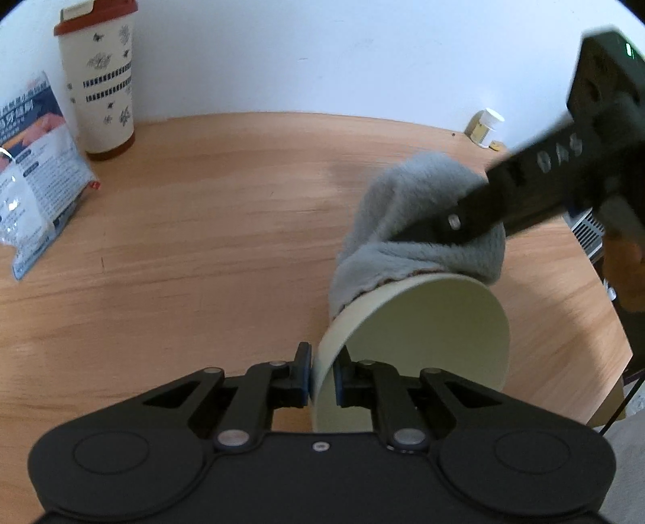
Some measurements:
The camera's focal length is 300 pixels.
What distance separates the grey cloth @ (418,189) from the camera, in mm? Roughly is fine. Just the number.
Answer: 128
Depth check: which is nearer the camera, the spot at (539,117) or the spot at (247,20)?
Answer: spot at (247,20)
The spot at (456,240) and the spot at (94,348): which one is nearer to the camera?
Answer: spot at (456,240)
Quick one: depth of the spot at (144,223), in mm? Roughly is fine. Just the number.
Answer: 218
